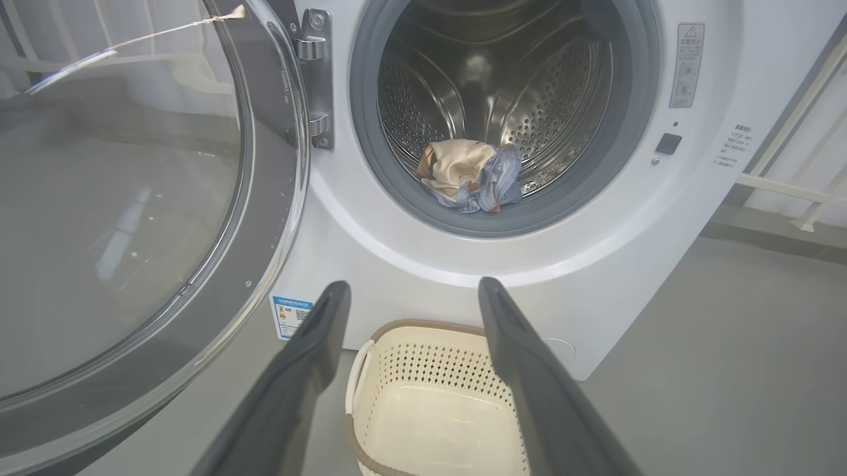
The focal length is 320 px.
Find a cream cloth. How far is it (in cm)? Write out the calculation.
Position in the image: (460, 156)
Opposite edges: (434, 190), (468, 139)
Apparent size = √((468 − 434)² + (190 − 139)²) = 61 px
Real size ≈ 8.3 cm
Depth = focal length × real size ÷ apparent size = 320 × 8.3 ÷ 61 = 43.5 cm
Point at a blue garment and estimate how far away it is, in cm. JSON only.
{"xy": [498, 192], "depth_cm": 43.0}
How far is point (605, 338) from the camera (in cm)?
50.5
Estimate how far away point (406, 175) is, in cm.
41.5
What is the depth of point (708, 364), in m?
0.654
